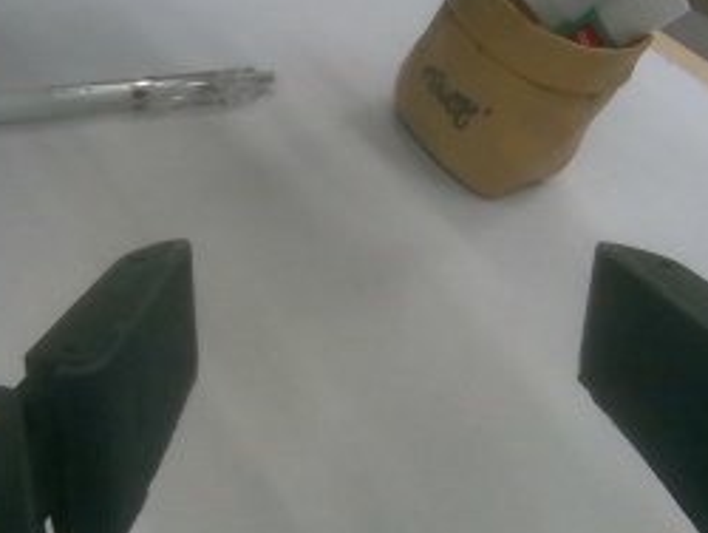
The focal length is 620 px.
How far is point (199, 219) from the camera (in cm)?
21.8
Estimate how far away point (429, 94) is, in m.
0.26
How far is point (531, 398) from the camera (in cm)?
20.4
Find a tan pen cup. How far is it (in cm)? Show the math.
Position in the image: (502, 92)
Opposite edges: (427, 30), (586, 129)
Span in pixels = √((586 - 427)² + (129 - 30)²) = 187 px
True span ≈ 7.6 cm
Depth = focal length × true span / span in pixels = 620 × 7.6 / 187 = 25.2 cm
